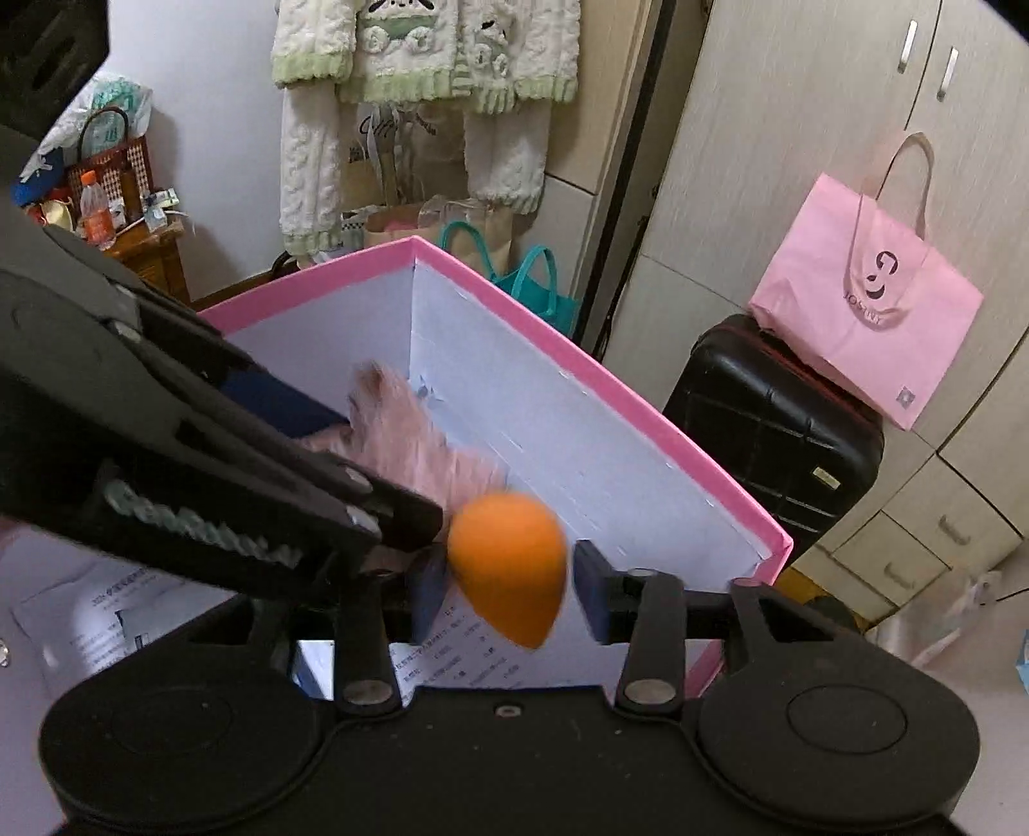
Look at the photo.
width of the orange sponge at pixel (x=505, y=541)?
3.3 centimetres
